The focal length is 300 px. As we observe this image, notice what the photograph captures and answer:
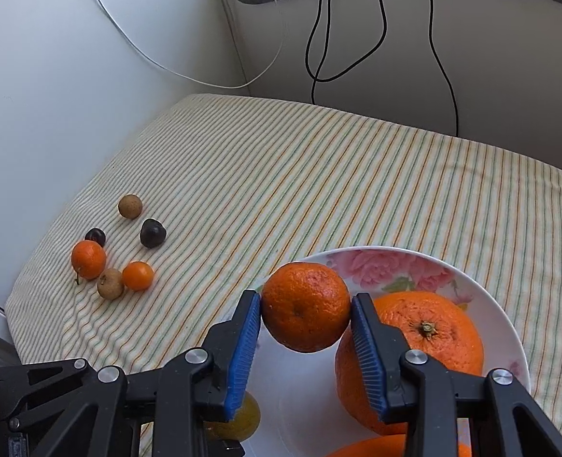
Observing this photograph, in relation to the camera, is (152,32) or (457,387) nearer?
(457,387)

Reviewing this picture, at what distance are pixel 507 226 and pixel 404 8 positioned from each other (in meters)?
0.29

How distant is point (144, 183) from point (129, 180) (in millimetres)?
33

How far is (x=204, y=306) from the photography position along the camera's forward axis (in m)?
0.20

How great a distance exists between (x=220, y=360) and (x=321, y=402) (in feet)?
0.32

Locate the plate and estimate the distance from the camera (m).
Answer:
[492, 324], 0.124 m

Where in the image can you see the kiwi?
(245,422)

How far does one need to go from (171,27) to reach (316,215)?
1.315 feet

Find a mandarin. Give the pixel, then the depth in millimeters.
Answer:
(305,312), 106 millimeters

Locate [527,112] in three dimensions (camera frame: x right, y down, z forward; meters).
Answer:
(0.327, -0.157, 0.276)

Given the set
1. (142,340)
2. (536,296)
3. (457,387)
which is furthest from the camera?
(142,340)

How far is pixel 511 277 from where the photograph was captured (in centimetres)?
16.1

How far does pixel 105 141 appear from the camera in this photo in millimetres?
374

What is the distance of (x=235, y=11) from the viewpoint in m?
0.43

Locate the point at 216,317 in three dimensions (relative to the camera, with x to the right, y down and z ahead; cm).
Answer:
(-4.5, 6.1, 19.7)

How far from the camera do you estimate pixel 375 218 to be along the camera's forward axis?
8.65 inches

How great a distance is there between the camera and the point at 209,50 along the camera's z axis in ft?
1.50

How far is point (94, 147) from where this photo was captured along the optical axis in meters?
0.36

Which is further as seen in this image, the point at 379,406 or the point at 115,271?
the point at 115,271

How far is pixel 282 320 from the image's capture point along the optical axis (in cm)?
10.9
